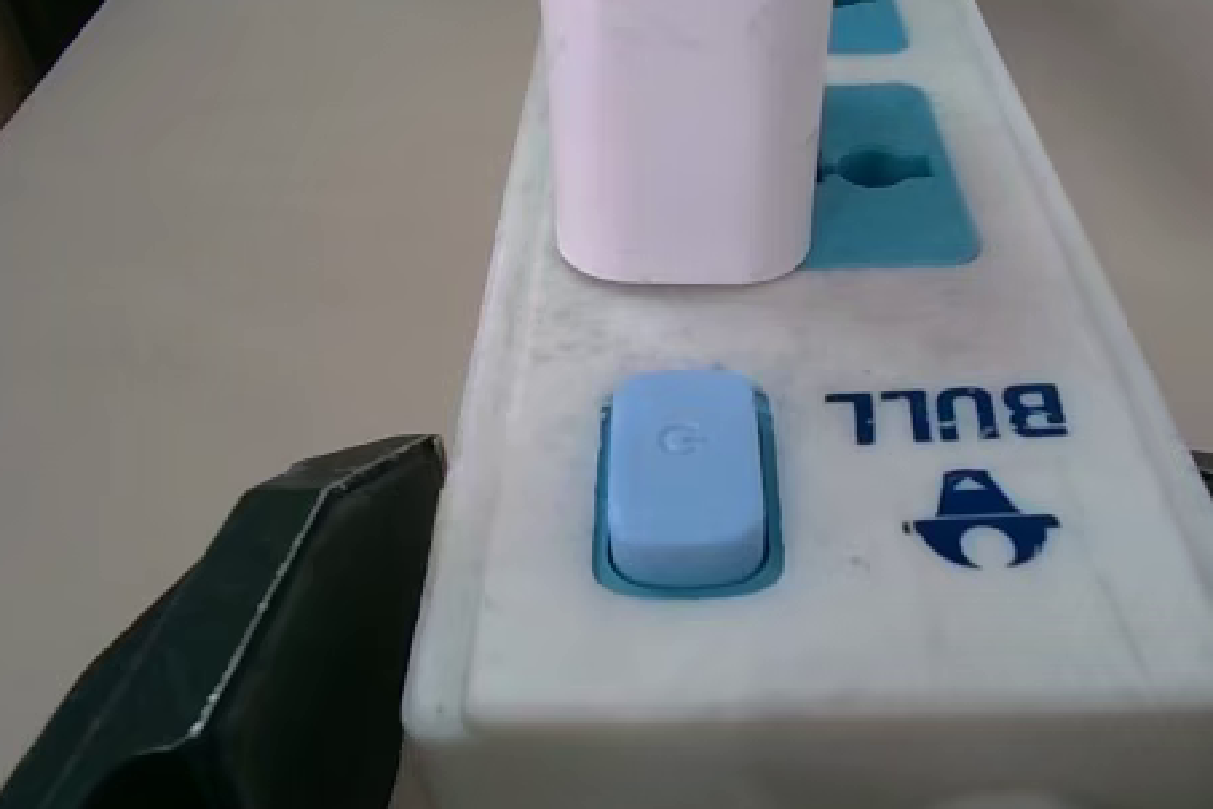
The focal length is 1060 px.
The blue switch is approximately 1.1cm in width.
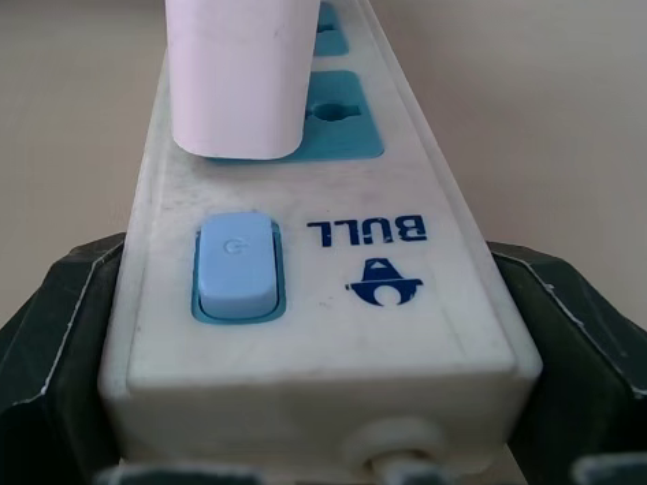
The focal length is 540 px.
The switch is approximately 1.0cm in width.
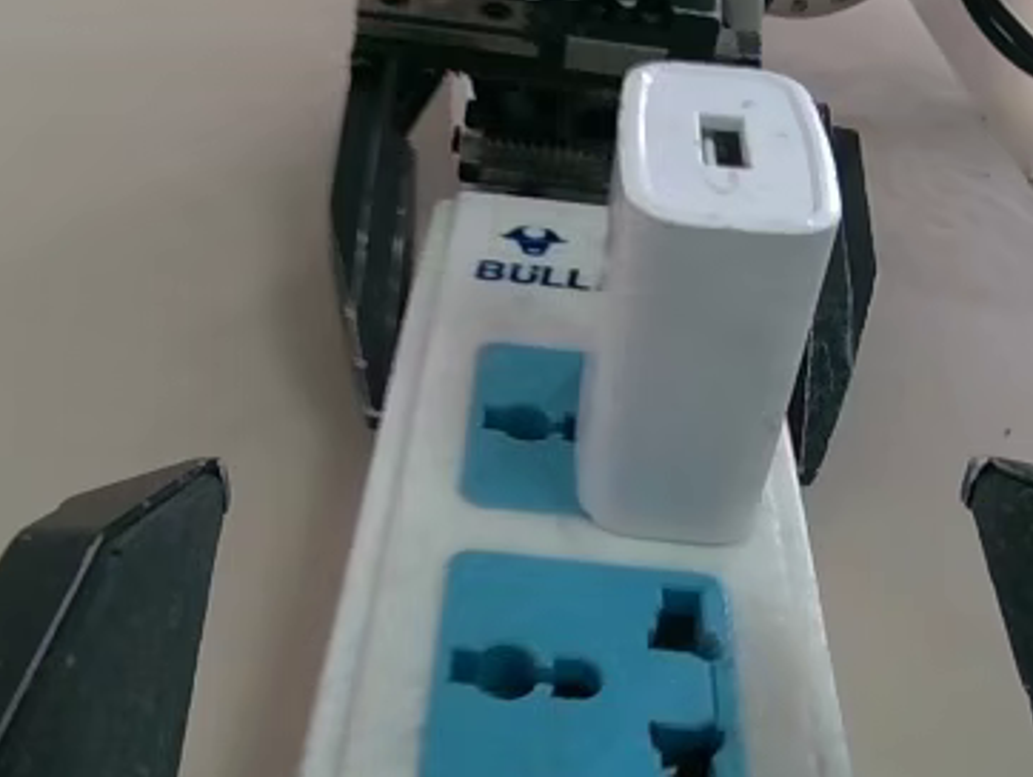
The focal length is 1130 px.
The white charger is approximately 2.4cm in width.
